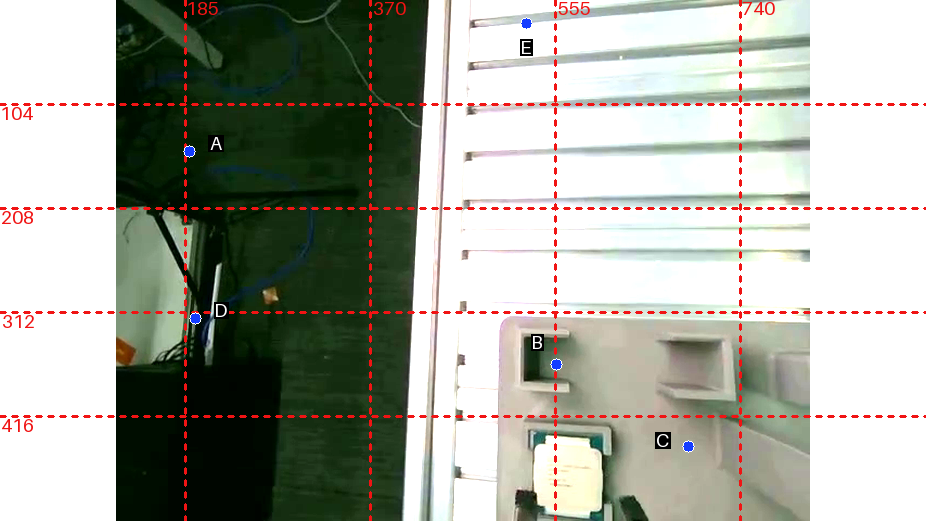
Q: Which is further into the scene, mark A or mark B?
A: Mark A.
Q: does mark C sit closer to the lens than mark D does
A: Yes.
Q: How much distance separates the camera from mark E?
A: About 32.8 centimetres.
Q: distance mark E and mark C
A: About 33.1 centimetres.
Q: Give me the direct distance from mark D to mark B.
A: About 112.8 centimetres.
